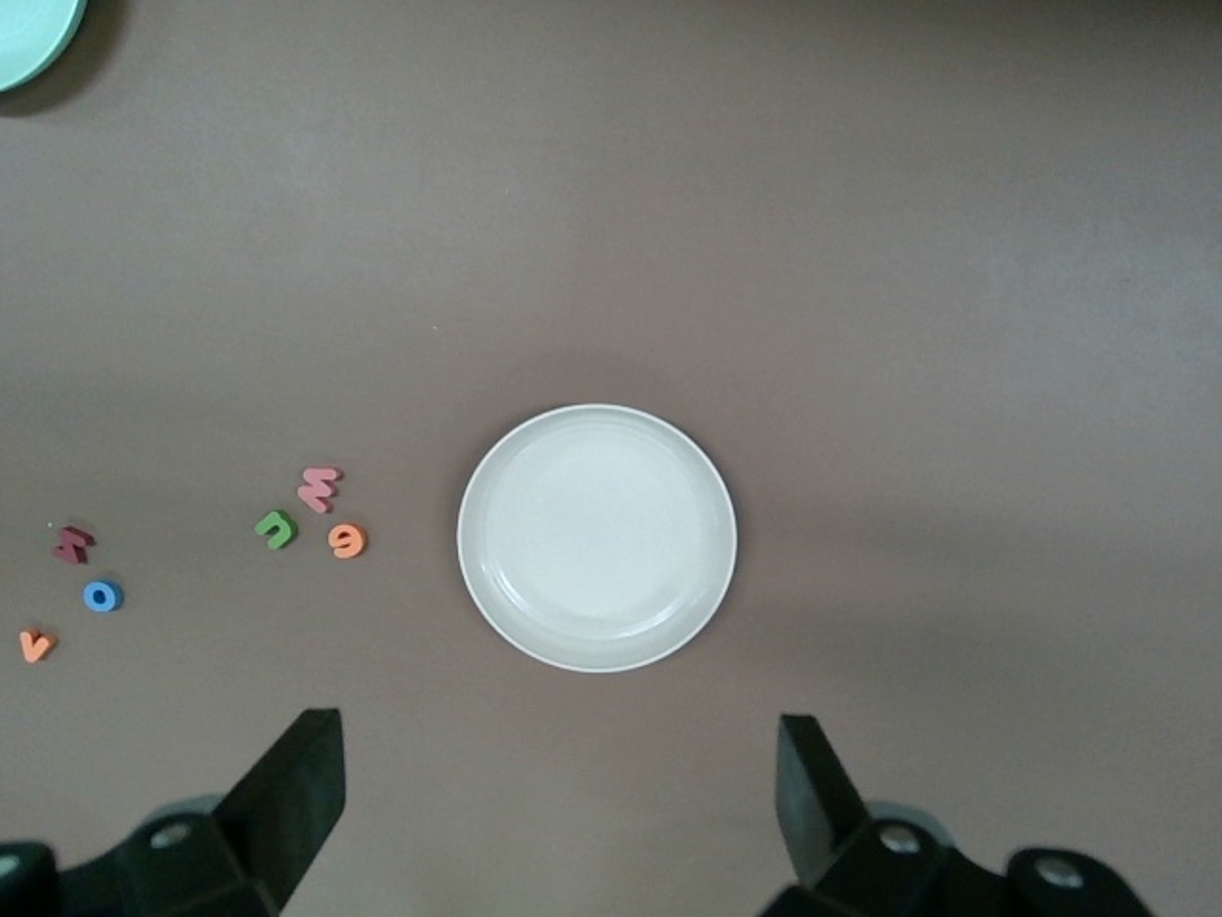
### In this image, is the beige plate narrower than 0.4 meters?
Yes.

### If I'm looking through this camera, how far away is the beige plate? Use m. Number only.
0.546

